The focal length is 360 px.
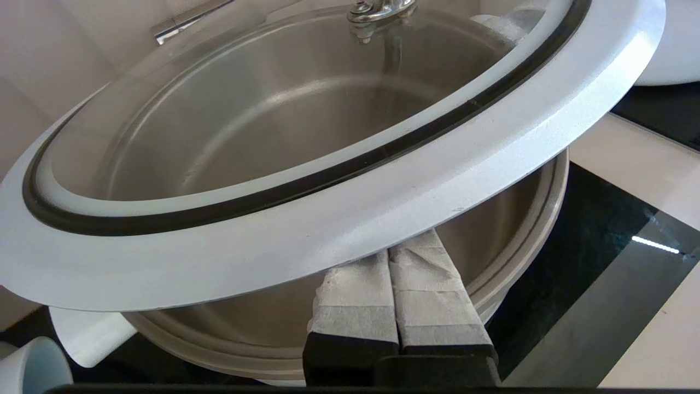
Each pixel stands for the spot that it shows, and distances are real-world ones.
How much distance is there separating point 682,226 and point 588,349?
138 mm

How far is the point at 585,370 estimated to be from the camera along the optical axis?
23.8cm

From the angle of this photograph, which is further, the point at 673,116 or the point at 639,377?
the point at 673,116

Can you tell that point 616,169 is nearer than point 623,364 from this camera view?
No

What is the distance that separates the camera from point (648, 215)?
11.59 inches

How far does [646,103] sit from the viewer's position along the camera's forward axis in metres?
0.366

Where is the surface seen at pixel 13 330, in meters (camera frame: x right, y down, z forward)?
(-0.336, 0.128, 0.351)

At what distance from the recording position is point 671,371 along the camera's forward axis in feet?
0.750

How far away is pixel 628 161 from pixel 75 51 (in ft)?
1.719

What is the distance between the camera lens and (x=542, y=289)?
0.277 m

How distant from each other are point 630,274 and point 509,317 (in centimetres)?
9.8

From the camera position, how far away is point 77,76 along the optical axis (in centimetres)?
34.0

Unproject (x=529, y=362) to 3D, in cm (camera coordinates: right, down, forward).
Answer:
(12.4, 11.2, 24.5)

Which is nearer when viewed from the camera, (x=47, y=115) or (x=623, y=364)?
(x=623, y=364)

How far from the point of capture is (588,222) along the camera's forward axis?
30.2cm

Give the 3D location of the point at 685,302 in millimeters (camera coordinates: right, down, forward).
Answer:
(237, 71, 250)

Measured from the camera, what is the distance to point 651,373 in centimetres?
23.1

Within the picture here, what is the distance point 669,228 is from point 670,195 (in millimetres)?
37

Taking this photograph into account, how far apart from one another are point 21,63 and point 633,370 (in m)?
0.529

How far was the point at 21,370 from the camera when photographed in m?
0.222

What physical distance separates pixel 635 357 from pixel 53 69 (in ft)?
1.712
